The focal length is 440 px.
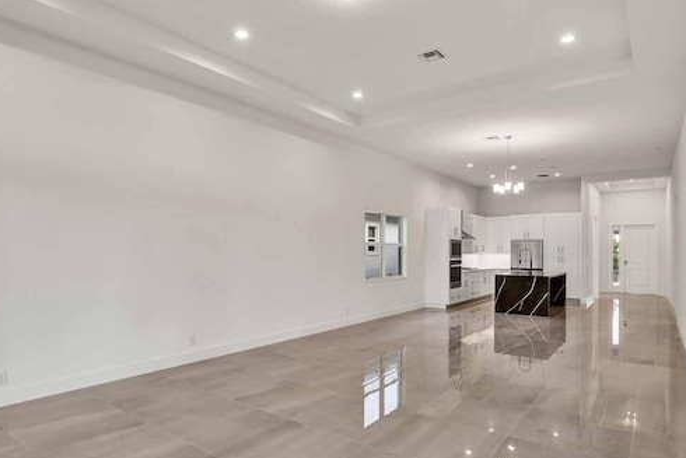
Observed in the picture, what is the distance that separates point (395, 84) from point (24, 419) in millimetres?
5067

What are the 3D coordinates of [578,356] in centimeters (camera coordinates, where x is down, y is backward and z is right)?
(157, -537, 289)

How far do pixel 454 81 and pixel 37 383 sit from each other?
17.7ft

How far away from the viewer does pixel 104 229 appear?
4334 millimetres

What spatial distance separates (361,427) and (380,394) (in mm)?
782

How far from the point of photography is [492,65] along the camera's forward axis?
4.98m

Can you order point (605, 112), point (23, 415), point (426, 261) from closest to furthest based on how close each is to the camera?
point (23, 415) → point (605, 112) → point (426, 261)

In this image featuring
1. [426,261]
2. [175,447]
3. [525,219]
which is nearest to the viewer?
[175,447]

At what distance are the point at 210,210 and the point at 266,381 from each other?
2.17 metres

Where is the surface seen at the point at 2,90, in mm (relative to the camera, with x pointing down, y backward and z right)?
(-1160, -3754, -2872)

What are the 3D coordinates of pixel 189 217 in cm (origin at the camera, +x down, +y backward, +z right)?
(-12, -509, -177)

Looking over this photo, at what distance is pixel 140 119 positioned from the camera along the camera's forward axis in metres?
4.70

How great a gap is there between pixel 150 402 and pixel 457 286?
298 inches

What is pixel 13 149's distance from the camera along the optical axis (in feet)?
12.4

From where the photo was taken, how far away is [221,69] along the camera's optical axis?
4.90m

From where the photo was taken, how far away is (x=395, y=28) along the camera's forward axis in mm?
4229

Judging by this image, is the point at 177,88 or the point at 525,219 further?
the point at 525,219

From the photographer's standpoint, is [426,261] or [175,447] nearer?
[175,447]

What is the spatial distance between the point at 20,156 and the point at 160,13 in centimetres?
175

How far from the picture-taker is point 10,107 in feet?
12.4

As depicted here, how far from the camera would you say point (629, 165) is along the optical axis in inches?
375

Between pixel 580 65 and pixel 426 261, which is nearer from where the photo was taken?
pixel 580 65

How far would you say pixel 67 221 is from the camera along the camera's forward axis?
13.4 ft
